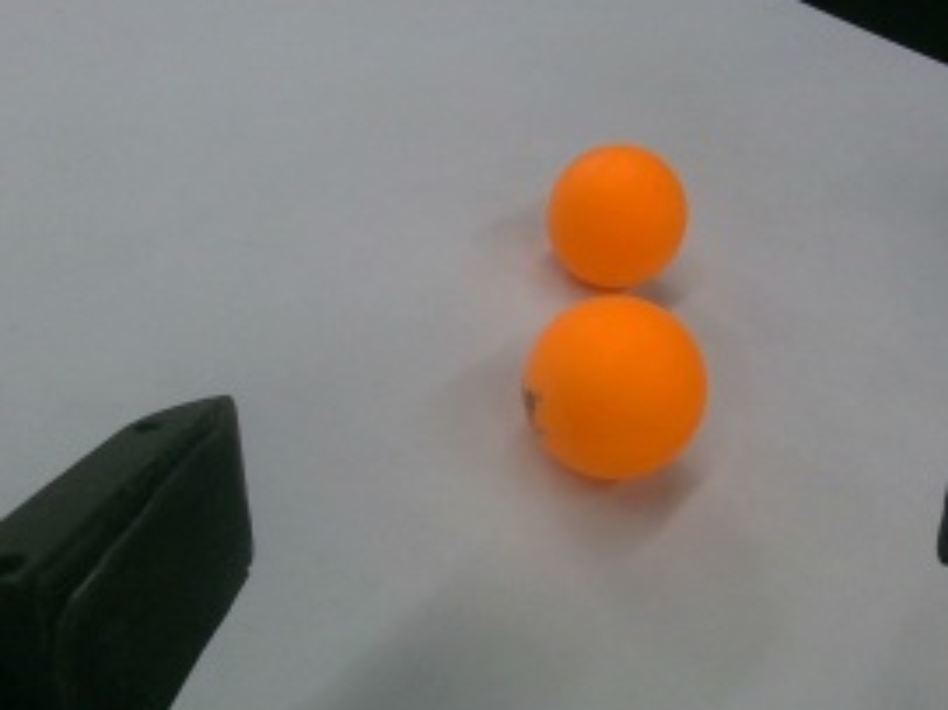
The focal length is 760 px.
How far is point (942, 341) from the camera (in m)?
0.241
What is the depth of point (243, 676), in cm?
13.1
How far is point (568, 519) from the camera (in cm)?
16.6
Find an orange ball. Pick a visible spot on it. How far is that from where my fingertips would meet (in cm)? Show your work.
Where the fingertips would meet: at (582, 428), depth ≈ 11.4 cm
Orange ball: at (613, 375), depth ≈ 15.0 cm
Forward = object depth - fingertip depth = 15.0 - 11.4 = 3.6 cm
Right of the fingertips ≈ 0.9 cm
Down from the fingertips ≈ -0.8 cm
Straight-line distance = √(forward² + right² + down²) = √(3.6² + 0.9² + (-0.8)²) = 3.8 cm
